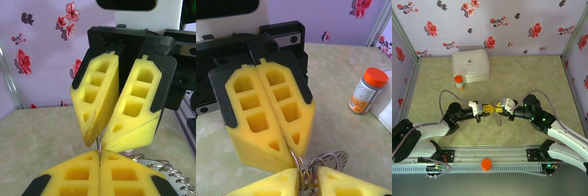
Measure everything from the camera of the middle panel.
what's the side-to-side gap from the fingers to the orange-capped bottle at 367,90 137 mm to the right, roughly.
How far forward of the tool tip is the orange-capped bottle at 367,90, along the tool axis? 322 mm.
